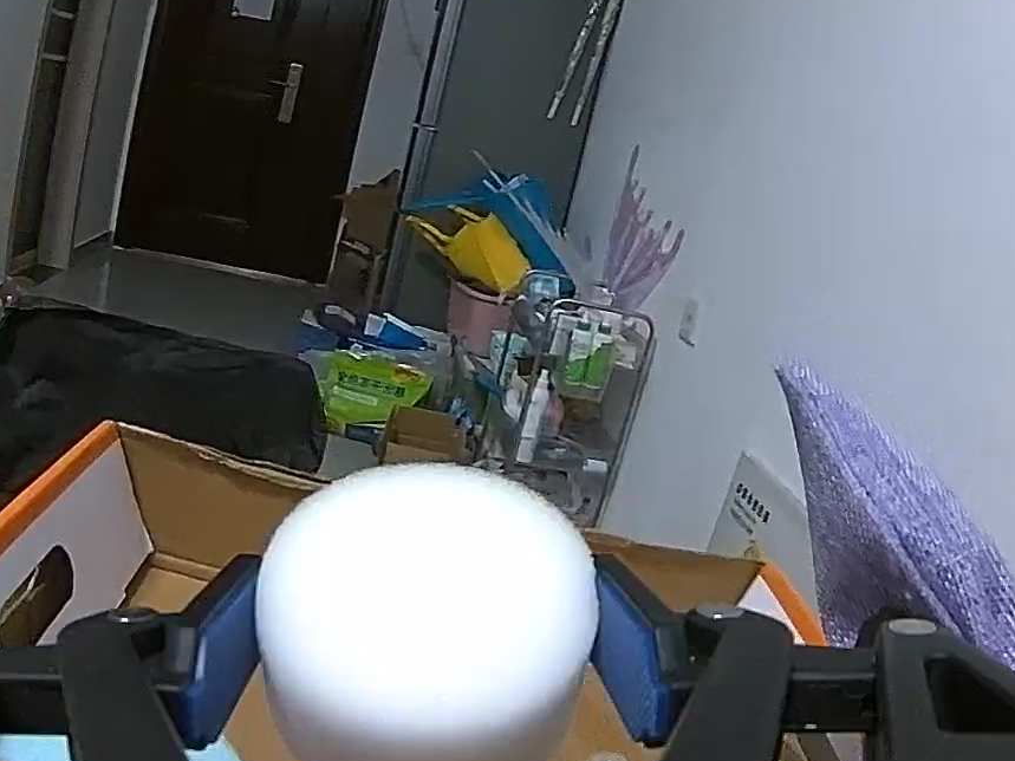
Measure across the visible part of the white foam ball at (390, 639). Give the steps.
Actual span ≈ 4.8 cm
Edges: (258, 639), (592, 639)
Span in pixels = 592 - 258 = 334 px
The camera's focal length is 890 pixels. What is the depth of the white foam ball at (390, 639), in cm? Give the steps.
Distance from the camera = focal length * actual span / span in pixels = 890 * 4.8 / 334 = 12.8 cm
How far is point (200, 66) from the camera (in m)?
4.325
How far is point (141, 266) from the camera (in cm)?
429.0
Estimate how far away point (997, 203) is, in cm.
88.3
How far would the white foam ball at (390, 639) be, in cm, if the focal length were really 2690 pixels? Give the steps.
Distance from the camera = focal length * actual span / span in pixels = 2690 * 4.8 / 334 = 38.7 cm
